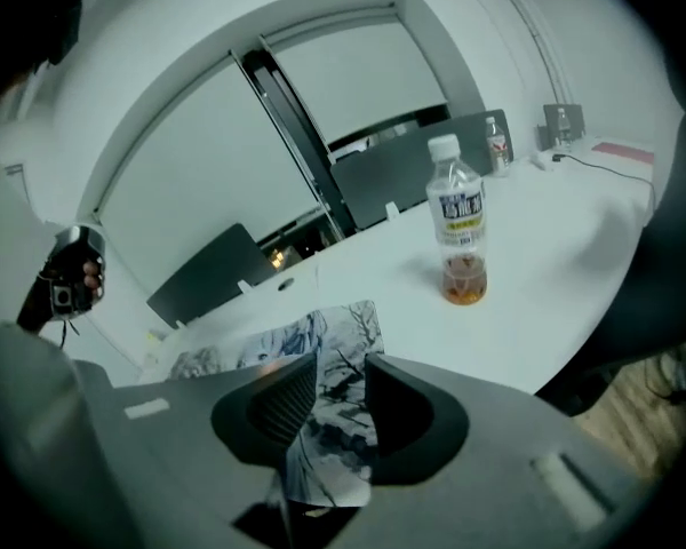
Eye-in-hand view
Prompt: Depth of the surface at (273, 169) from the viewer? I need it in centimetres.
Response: 61.0

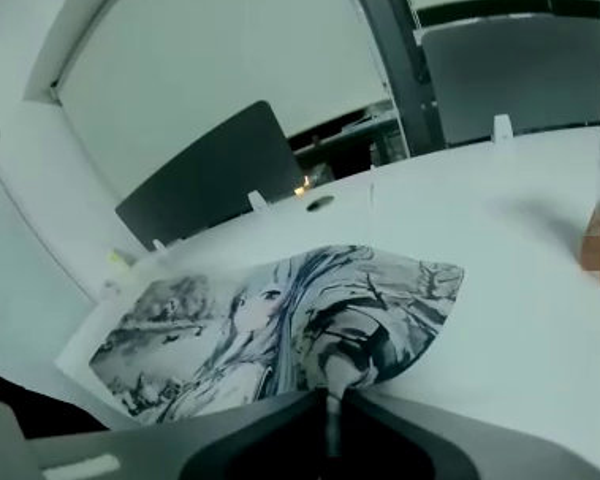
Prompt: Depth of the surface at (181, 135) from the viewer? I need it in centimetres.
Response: 82.6

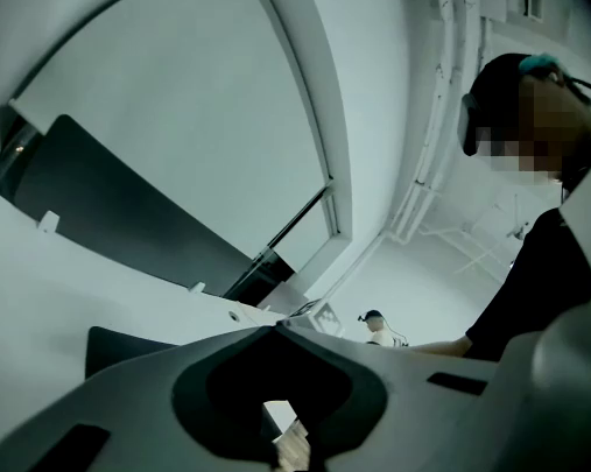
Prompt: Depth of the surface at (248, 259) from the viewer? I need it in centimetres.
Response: 73.8

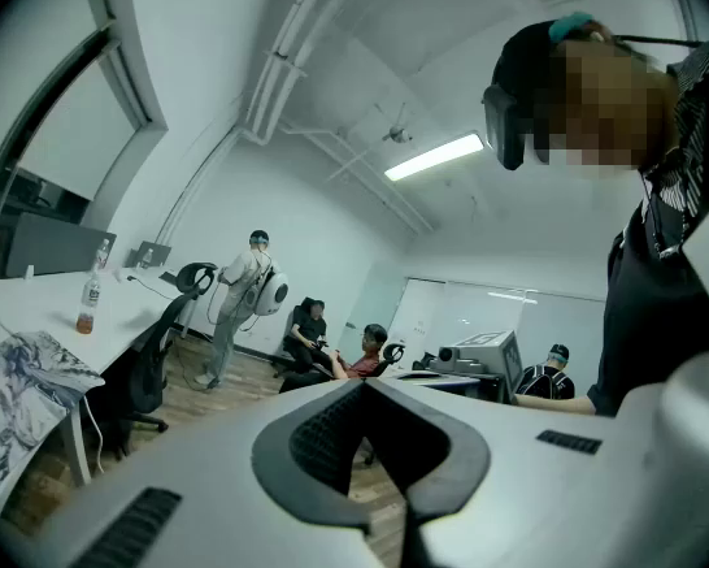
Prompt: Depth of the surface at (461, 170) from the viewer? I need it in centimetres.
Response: 229.0

